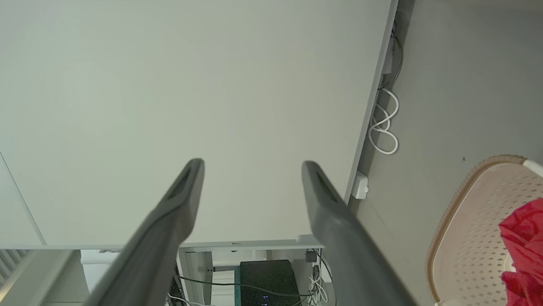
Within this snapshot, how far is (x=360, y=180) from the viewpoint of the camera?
0.950 m

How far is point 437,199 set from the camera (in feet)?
2.038

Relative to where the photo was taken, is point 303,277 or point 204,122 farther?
point 303,277

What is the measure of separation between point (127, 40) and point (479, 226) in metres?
0.831

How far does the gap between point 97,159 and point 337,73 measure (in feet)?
2.540

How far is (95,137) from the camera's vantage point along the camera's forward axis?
0.705 m

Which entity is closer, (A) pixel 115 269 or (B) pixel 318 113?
(A) pixel 115 269

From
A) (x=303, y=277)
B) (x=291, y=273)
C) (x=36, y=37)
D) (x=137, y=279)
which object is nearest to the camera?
(x=137, y=279)

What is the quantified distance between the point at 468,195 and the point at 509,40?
30.0 centimetres

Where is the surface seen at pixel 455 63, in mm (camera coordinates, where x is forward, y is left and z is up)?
(561, -406, 198)

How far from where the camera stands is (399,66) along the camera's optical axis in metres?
0.750

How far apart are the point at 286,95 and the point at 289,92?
0.49 inches

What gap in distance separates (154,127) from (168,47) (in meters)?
0.234

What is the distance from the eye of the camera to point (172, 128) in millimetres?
730

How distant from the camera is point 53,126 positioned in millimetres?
668

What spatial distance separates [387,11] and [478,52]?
0.842 ft

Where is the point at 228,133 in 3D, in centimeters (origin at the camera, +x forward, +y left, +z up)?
(76.5, 13.4, 6.0)

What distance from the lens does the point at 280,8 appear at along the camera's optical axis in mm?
619

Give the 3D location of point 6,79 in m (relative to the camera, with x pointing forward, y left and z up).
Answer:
(0.587, 0.707, 0.197)

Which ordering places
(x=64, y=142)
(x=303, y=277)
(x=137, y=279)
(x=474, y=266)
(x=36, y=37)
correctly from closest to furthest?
(x=137, y=279) < (x=474, y=266) < (x=36, y=37) < (x=64, y=142) < (x=303, y=277)

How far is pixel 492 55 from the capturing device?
474 millimetres

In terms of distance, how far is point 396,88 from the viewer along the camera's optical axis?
2.522 feet

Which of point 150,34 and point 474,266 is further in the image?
point 150,34
